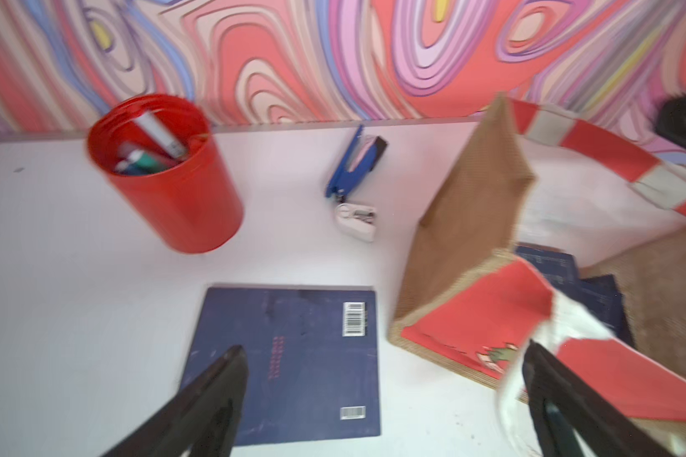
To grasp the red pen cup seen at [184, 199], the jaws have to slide left.
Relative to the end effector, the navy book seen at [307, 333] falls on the left.
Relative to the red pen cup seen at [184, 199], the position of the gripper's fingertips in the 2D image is lower.
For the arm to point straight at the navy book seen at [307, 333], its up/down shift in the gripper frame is 196 millimetres down.
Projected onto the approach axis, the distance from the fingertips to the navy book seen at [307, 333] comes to 173 millimetres.
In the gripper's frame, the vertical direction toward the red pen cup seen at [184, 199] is down.
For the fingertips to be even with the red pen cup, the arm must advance 195 millimetres.
